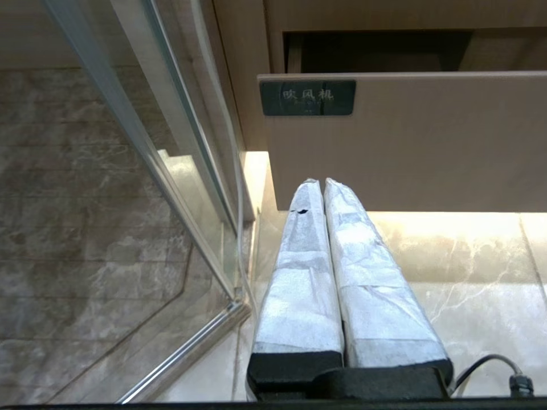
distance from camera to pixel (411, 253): 57.9 centimeters
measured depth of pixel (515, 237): 57.2 centimeters
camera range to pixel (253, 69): 42.9 centimeters
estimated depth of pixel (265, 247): 62.1 centimeters
